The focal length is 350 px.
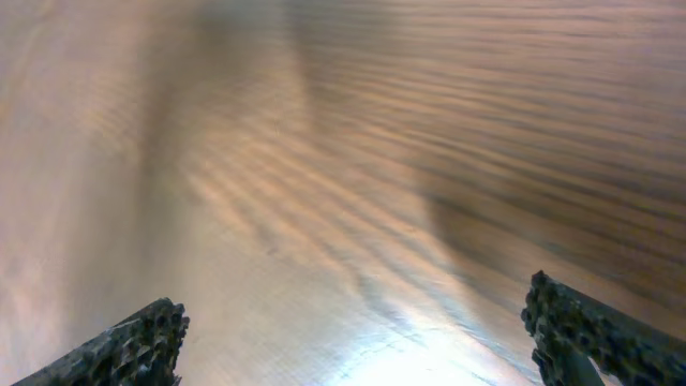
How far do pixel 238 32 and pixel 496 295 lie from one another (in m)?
0.267

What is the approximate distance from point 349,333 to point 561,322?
11.8cm

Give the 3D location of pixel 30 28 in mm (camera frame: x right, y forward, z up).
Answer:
(-564, 630, 297)

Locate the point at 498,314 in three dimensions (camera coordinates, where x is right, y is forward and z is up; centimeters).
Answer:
(6.6, 14.4, -5.1)

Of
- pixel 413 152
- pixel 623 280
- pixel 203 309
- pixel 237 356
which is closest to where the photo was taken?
pixel 623 280

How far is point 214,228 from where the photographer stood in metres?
0.249

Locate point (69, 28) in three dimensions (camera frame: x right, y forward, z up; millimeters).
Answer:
(-406, 517, 244)

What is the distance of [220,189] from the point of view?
0.254m

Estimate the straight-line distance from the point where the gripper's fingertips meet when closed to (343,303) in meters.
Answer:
0.091

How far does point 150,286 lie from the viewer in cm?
27.5

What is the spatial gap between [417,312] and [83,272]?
34.0 centimetres

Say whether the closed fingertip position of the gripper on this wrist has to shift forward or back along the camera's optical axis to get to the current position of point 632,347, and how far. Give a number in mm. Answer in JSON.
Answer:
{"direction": "back", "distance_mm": 34}

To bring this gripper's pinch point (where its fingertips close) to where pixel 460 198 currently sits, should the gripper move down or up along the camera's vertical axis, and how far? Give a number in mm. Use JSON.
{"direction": "up", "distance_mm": 31}

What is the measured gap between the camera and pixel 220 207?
9.85 inches

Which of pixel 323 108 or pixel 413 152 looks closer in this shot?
pixel 413 152

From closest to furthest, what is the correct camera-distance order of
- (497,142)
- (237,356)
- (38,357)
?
(497,142) < (237,356) < (38,357)

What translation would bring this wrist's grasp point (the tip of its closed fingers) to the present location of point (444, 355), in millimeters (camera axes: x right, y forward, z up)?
(46, 57, -37)

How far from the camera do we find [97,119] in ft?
1.297

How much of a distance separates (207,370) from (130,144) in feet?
0.769

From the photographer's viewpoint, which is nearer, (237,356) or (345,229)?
(345,229)

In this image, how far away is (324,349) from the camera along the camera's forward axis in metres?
0.183

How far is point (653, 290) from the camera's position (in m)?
0.120

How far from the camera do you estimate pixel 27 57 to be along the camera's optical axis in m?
0.603

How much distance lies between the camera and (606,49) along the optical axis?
14.3 centimetres

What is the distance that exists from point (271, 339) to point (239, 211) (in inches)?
3.39

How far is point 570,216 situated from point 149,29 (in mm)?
423

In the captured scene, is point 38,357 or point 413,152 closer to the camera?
point 413,152
